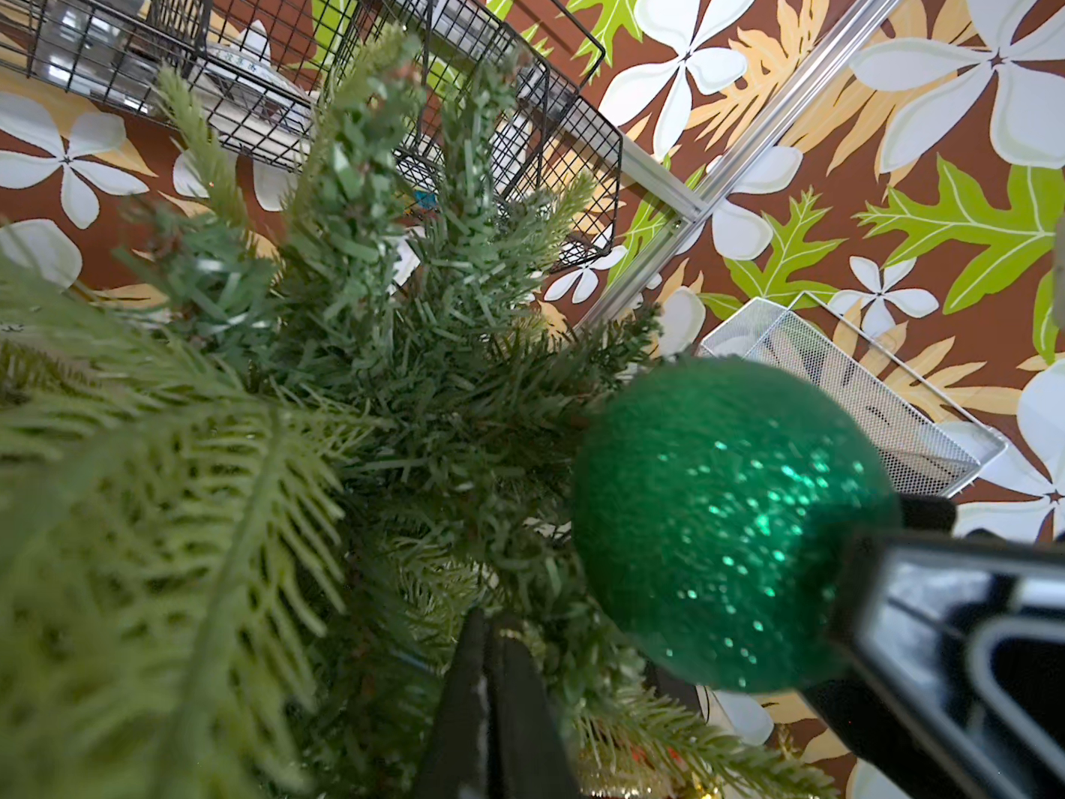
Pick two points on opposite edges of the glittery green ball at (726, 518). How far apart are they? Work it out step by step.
Physical size ≈ 5.1 cm
Opposite edges: (667, 669), (784, 372)
Apparent size = √((784 − 667)² + (669 − 372)²) = 319 px
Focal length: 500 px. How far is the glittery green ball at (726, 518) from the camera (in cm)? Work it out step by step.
Distance from the camera = focal length × physical size / apparent size = 500 × 5.1 / 319 = 8.0 cm
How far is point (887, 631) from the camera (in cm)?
6.1
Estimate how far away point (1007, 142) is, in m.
0.553
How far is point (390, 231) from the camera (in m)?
0.118
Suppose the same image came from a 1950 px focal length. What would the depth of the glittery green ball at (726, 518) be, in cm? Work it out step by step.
Distance from the camera = focal length × physical size / apparent size = 1950 × 5.1 / 319 = 31.2 cm
